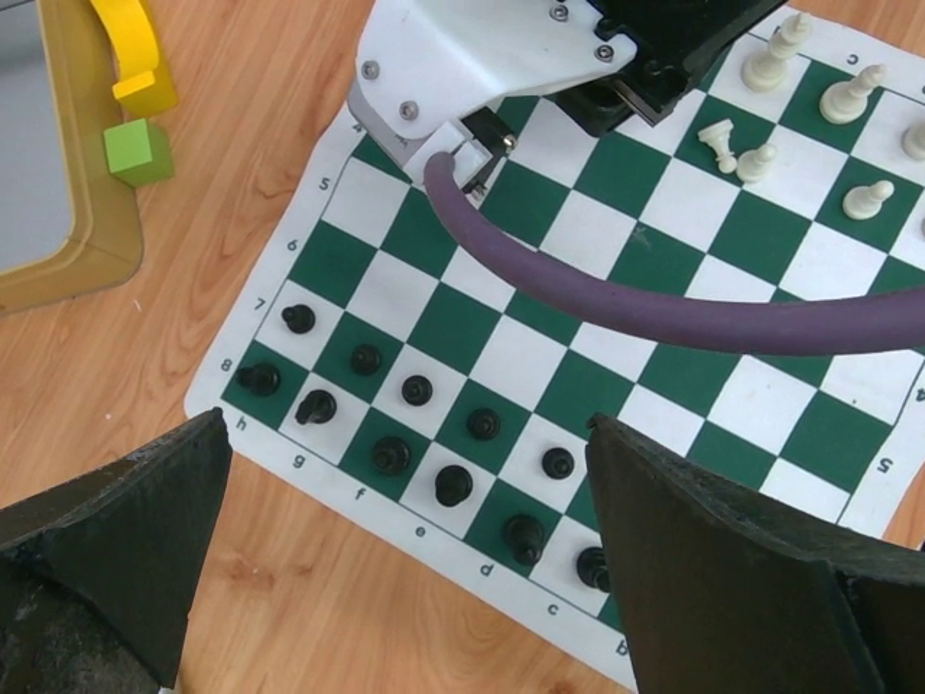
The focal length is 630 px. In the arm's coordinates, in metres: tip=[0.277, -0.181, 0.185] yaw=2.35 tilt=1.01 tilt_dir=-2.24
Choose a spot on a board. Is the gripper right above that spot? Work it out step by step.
Board: pixel (817, 430)
Going straight down, the gripper lands at: (469, 424)
Offset right in the picture: about 0.165 m
Offset up in the picture: about 0.000 m
Picture right, in the arm's axes = (cos(yaw), sin(yaw)) = (cos(2.35), sin(2.35)) = (-0.703, 0.711)
Picture up, in the arm's axes = (-sin(yaw), cos(yaw)) = (-0.711, -0.703)
Move = offset right * picture right + offset up * picture up = 0.165 * (-0.703, 0.711) + 0.000 * (-0.711, -0.703) = (-0.116, 0.117) m
Goal = tip + move = (0.277, -0.181) + (-0.116, 0.117) = (0.161, -0.064) m
Length of the move = sqrt((-0.116)^2 + 0.117^2) = 0.165 m
Lined up (within 0.02 m)? 0.165 >= 0.02, so no
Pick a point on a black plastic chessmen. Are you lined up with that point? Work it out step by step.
Black plastic chessmen: pixel (454, 483)
Going straight down, the gripper lands at: (469, 424)
Offset right in the picture: about -0.007 m
Offset up in the picture: about -0.028 m
Picture right, in the arm's axes = (cos(yaw), sin(yaw)) = (cos(2.35), sin(2.35)) = (-0.703, 0.711)
Picture up, in the arm's axes = (-sin(yaw), cos(yaw)) = (-0.711, -0.703)
Move = offset right * picture right + offset up * picture up = -0.007 * (-0.703, 0.711) + (-0.028) * (-0.711, -0.703) = (0.025, 0.015) m
Goal = tip + move = (0.277, -0.181) + (0.025, 0.015) = (0.302, -0.166) m
Length of the move = sqrt(0.025^2 + 0.015^2) = 0.029 m
Lined up (within 0.02 m)? 0.029 >= 0.02, so no
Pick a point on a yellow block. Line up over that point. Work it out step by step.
Yellow block: pixel (143, 90)
Going straight down, the gripper lands at: (469, 424)
Offset right in the picture: about -0.174 m
Offset up in the picture: about 0.176 m
Picture right, in the arm's axes = (cos(yaw), sin(yaw)) = (cos(2.35), sin(2.35)) = (-0.703, 0.711)
Picture up, in the arm's axes = (-sin(yaw), cos(yaw)) = (-0.711, -0.703)
Move = offset right * picture right + offset up * picture up = -0.174 * (-0.703, 0.711) + 0.176 * (-0.711, -0.703) = (-0.003, -0.247) m
Goal = tip + move = (0.277, -0.181) + (-0.003, -0.247) = (0.274, -0.428) m
Length of the move = sqrt((-0.003)^2 + (-0.247)^2) = 0.247 m
Already lined up (within 0.02 m)? 0.247 >= 0.02, so no
